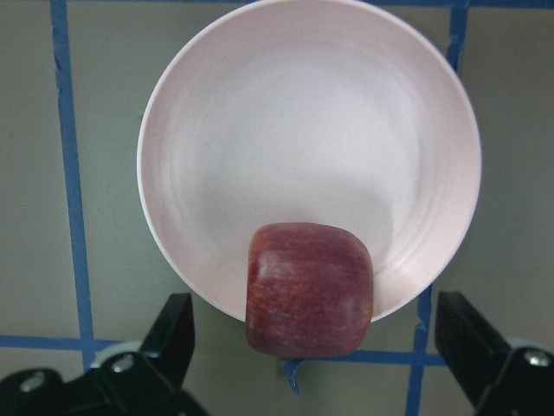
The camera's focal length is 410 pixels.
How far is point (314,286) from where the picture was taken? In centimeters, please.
19.6 centimeters

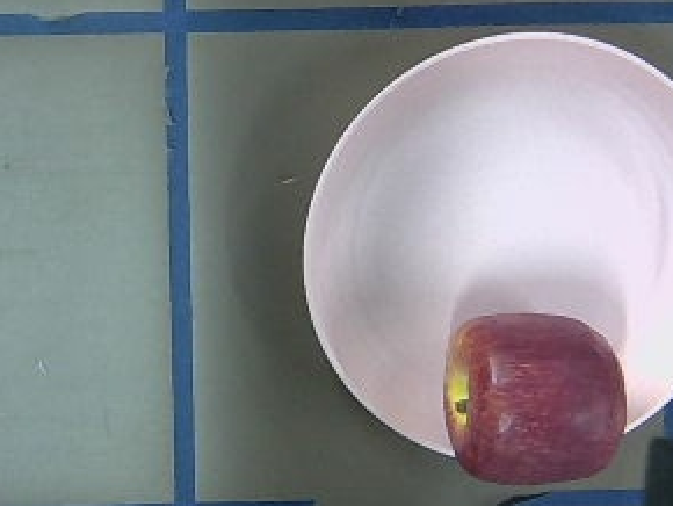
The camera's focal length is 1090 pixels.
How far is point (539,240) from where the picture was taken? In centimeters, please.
50.9 centimeters

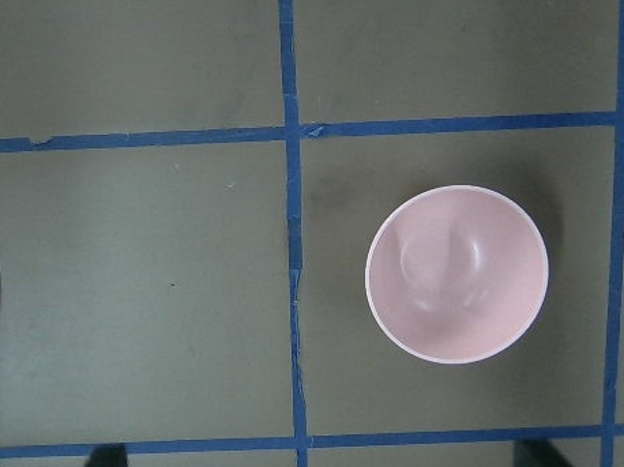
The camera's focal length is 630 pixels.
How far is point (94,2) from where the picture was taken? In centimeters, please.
42.5 centimeters

